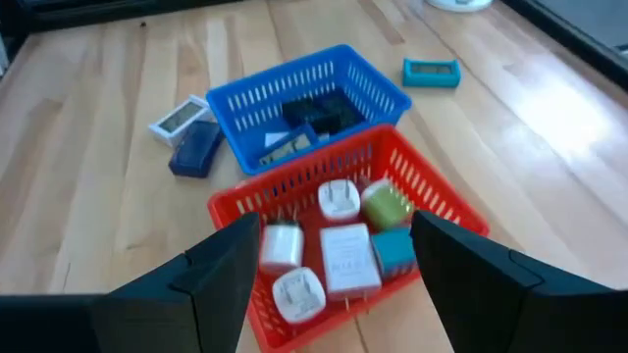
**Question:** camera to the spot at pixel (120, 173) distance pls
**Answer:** 0.314 m

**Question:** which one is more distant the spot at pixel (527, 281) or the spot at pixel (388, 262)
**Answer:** the spot at pixel (388, 262)

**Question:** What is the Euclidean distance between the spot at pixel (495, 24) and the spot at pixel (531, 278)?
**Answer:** 0.504 m

